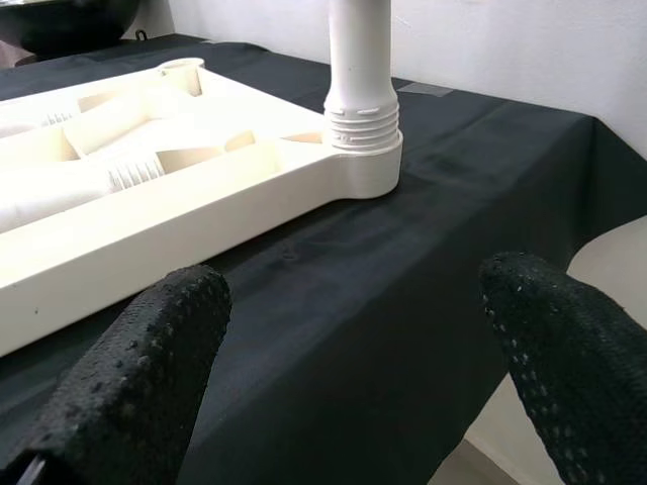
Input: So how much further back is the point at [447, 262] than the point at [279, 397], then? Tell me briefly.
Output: About 69 millimetres.
